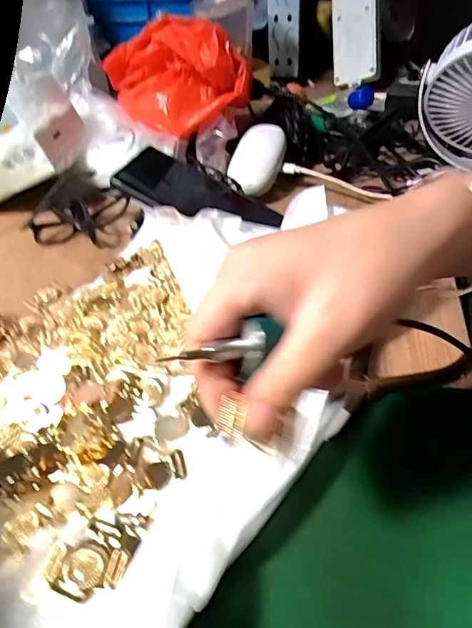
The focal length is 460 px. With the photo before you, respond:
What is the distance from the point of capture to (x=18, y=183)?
19.43 inches

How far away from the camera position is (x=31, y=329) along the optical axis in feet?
1.241

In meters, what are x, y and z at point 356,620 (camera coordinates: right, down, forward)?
(0.062, 0.159, 0.240)

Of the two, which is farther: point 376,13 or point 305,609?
point 376,13

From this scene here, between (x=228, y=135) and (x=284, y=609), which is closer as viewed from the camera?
(x=284, y=609)

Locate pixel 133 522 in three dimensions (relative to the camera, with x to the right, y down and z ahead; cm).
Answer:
(-5.7, 11.6, 25.8)

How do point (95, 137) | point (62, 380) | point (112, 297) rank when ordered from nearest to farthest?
point (62, 380) < point (112, 297) < point (95, 137)

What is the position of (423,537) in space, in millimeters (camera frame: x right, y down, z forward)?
(107, 128, 264)

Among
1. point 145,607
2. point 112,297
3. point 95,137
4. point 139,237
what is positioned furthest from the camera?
point 95,137

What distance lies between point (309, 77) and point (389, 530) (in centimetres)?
71.3

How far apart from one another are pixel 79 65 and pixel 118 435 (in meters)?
0.480

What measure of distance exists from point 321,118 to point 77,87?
305 mm

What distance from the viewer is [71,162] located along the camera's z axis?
0.507m

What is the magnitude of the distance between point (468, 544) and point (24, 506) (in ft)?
0.830

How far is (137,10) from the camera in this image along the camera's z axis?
2.521 ft

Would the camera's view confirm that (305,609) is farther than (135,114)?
No

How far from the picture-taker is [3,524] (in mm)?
256

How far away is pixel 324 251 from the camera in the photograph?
17.2 centimetres

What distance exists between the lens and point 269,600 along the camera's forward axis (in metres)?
0.247

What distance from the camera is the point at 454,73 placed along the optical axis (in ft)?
1.447

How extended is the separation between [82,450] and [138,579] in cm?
8.8

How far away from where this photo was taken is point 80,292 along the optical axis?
1.379 ft

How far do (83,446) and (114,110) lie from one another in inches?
17.49
